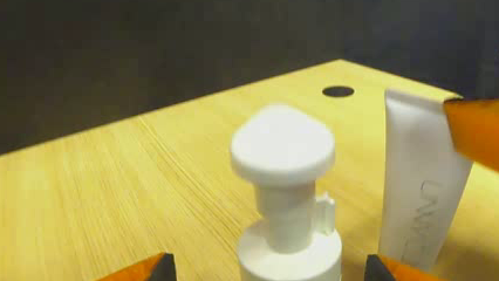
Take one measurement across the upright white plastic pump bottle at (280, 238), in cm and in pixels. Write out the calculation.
Physical size ~ 4.1 cm
Edge pixels: (239, 241), (339, 234)
Size in pixels = sqrt((339 - 239)**2 + (241 - 234)**2) = 100 px
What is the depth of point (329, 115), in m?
0.545
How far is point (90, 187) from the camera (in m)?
0.389
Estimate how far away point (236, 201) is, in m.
0.366
